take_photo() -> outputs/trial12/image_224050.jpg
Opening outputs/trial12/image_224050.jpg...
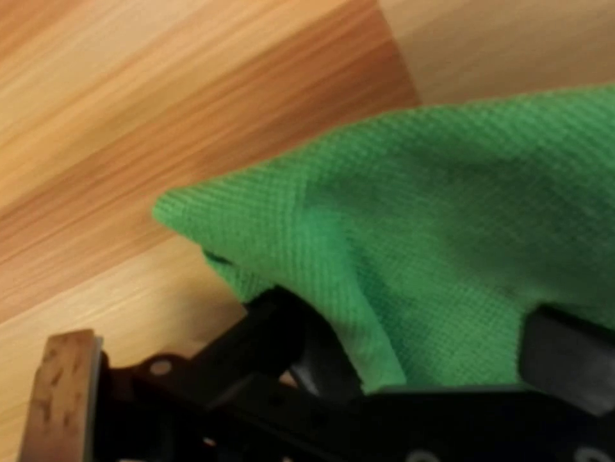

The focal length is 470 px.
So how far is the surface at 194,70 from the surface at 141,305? 8.2 cm.
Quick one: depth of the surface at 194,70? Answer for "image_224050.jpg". 13.2 cm.
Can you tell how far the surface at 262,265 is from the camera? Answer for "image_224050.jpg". 12.8 cm.
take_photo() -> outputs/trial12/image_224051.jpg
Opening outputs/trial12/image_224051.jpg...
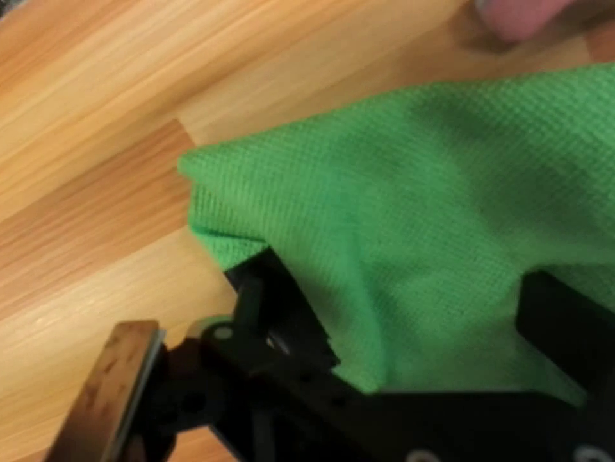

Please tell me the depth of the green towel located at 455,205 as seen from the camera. 13.5 cm.
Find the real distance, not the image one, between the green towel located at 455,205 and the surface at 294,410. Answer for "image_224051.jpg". 7.9 cm.
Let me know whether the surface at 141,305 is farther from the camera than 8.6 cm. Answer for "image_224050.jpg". Yes.
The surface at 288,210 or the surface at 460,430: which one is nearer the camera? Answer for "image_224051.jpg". The surface at 460,430.
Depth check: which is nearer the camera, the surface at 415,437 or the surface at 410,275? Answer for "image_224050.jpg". The surface at 415,437.
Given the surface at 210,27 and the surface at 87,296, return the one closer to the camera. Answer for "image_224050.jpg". The surface at 210,27.
